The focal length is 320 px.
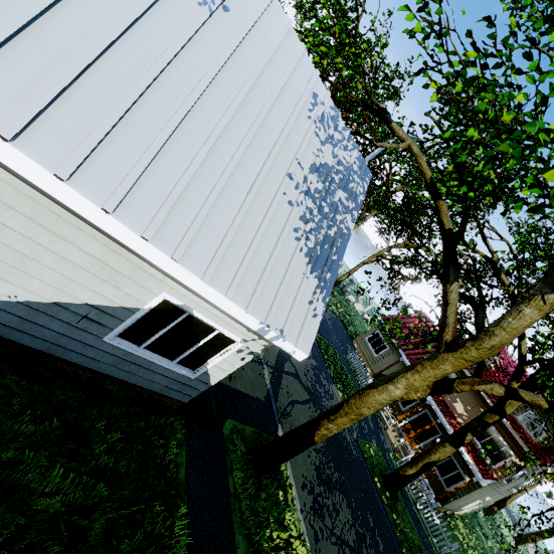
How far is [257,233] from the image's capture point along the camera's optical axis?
511cm

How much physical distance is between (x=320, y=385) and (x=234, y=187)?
44.0ft

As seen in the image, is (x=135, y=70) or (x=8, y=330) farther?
(x=8, y=330)

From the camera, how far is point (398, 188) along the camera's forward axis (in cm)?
3259

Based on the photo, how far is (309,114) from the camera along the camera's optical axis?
605cm

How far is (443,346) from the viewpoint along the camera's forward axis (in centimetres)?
676

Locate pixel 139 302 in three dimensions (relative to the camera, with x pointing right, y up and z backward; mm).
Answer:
(-2110, -378, -5065)

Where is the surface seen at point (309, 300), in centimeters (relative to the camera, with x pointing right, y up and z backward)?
(63, -44, -621)

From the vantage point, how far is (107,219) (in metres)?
3.60

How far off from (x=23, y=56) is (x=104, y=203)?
1422 mm

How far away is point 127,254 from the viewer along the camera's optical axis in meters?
4.47

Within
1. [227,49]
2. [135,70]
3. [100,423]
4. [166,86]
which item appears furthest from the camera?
[100,423]

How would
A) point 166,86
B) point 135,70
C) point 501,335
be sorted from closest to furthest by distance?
point 135,70 → point 166,86 → point 501,335

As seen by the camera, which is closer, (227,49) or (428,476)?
(227,49)

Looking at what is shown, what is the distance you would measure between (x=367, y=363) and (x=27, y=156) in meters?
27.4

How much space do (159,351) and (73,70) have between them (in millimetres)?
4371

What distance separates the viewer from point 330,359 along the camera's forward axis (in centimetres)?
1997

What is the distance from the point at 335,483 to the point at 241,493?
545 centimetres

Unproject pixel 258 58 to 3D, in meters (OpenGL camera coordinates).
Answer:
(-0.28, 3.52, -5.07)

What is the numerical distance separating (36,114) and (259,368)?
33.7 feet

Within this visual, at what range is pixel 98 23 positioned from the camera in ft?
11.2

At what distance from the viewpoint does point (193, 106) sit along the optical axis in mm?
4256

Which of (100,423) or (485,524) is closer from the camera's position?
(100,423)
